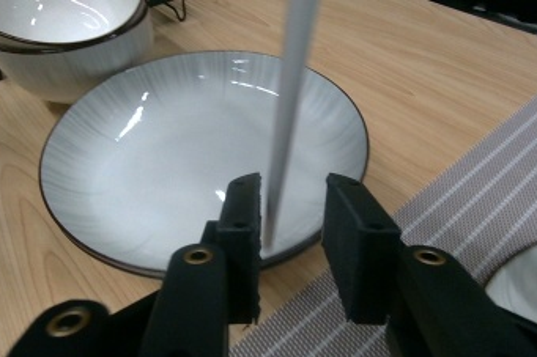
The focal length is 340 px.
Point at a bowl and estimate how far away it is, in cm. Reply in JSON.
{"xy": [57, 74], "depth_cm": 21.8}
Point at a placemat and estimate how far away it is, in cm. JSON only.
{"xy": [509, 200], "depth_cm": 20.7}
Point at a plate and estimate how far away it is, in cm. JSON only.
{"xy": [162, 134], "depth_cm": 23.4}
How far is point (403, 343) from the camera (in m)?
0.070
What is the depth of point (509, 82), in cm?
29.5
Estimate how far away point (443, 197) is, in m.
0.209
